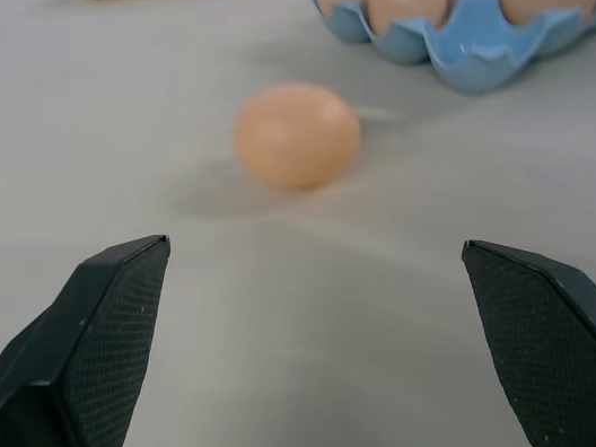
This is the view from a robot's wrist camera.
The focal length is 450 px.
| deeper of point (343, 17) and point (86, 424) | point (343, 17) |
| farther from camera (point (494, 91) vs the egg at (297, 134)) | point (494, 91) |
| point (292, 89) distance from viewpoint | 17.1 centimetres |
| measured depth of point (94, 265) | 7.4 centimetres |
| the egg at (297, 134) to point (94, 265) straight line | 10.2 centimetres |
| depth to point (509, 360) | 8.3 centimetres |
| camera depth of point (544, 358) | 7.3 centimetres |
